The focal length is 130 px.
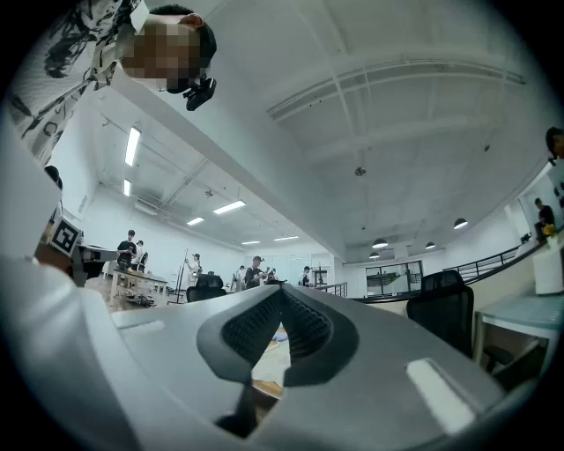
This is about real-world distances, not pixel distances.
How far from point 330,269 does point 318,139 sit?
15.841 ft

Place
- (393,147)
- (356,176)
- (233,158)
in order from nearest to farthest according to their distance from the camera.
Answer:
1. (233,158)
2. (393,147)
3. (356,176)

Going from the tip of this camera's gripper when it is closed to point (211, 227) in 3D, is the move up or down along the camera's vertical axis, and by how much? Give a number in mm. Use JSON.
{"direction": "down", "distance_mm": 325}

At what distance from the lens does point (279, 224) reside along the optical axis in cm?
589.6

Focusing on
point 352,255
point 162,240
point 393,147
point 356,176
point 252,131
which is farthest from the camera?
point 352,255

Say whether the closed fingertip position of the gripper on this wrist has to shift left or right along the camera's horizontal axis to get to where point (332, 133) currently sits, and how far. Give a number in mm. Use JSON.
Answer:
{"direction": "right", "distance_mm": 973}

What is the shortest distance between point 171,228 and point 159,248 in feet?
3.176

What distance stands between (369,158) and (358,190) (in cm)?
115.0

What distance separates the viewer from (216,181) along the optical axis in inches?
137.98

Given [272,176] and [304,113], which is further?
[304,113]

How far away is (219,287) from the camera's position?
1385 mm

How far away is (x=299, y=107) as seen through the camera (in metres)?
1.615

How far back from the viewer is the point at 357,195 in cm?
369.2

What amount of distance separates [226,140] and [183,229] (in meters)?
5.623

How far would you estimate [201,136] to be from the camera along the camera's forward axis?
0.883m

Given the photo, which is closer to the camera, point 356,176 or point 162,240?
point 356,176

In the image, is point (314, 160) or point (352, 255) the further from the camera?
point (352, 255)

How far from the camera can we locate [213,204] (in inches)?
186.06

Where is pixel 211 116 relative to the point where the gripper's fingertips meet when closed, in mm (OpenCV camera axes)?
(-626, -974, 817)

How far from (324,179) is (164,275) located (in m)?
6.507

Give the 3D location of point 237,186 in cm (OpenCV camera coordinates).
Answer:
(-131.4, -99.5, 374.3)

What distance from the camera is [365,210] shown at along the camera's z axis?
4.361 m

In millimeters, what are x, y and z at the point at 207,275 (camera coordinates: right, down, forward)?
(-827, 613, 1302)

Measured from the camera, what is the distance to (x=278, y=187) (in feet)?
5.667

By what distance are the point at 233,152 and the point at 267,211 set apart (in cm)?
392.0

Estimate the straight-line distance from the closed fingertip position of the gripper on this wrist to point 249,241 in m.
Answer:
7.096

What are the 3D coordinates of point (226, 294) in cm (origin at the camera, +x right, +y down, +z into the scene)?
(-67.8, 90.3, 141.7)
